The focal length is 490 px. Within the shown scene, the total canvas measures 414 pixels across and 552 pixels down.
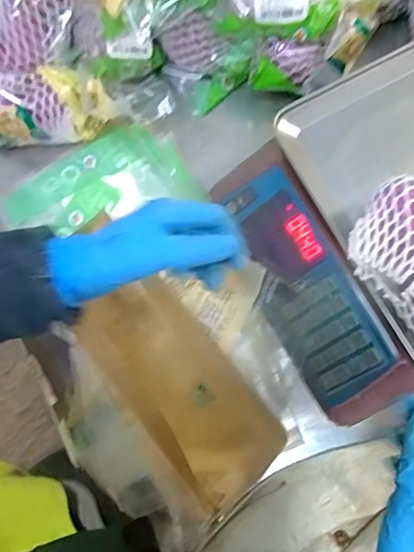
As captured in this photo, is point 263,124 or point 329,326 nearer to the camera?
point 329,326

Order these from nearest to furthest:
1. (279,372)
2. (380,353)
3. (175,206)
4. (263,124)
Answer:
1. (175,206)
2. (380,353)
3. (279,372)
4. (263,124)

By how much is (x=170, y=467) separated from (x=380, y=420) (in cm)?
23.8

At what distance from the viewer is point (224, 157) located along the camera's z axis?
635 mm

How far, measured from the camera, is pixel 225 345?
1.920 feet

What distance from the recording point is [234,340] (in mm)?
583

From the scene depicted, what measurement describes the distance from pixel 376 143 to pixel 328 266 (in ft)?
0.480

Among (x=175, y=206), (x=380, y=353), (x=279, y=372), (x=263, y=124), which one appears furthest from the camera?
(x=263, y=124)

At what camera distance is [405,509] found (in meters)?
0.333

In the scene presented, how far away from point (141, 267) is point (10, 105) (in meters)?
0.358

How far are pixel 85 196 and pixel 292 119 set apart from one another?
11.50 inches

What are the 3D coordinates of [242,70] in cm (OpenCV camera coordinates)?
(4.8, -26.6, 61.7)

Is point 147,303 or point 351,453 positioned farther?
point 147,303

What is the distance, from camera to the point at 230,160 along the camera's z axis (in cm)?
62.8

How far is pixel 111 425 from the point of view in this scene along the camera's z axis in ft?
1.872

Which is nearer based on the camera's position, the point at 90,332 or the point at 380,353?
the point at 380,353

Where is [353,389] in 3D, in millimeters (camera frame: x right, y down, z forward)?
(159, 121, 515)

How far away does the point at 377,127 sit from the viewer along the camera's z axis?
51.3 cm

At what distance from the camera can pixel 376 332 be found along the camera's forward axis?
49.4 centimetres

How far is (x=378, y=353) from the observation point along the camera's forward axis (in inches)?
19.44

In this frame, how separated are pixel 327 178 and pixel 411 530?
0.339 meters

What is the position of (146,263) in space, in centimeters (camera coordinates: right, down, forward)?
(-4.3, -1.0, 37.2)

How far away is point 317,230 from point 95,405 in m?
0.319
